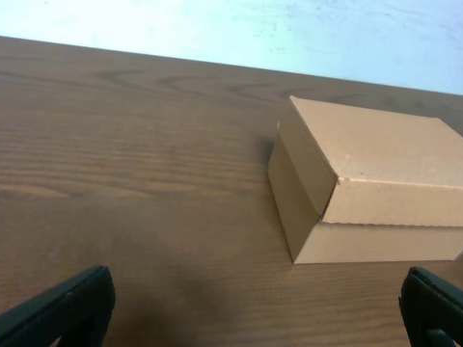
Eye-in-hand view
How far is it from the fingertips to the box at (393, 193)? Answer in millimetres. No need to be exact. About 175 mm from the box.
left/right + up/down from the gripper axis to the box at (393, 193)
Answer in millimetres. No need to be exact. It's 104 mm to the right and 44 mm down.
